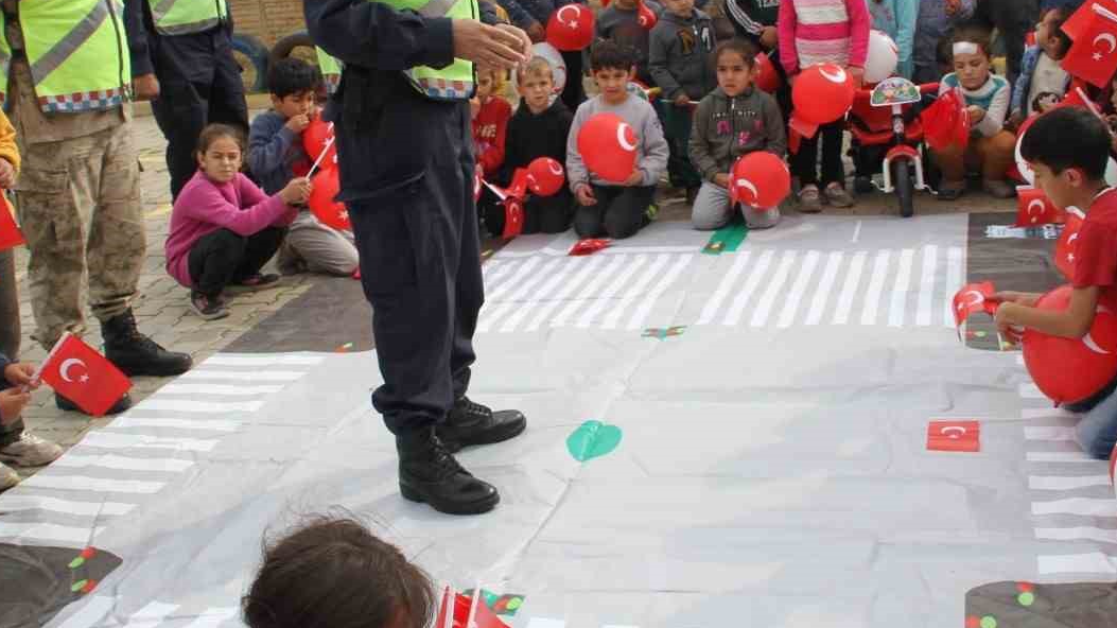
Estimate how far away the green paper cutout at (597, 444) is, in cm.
402.3
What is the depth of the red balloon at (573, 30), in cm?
686.7
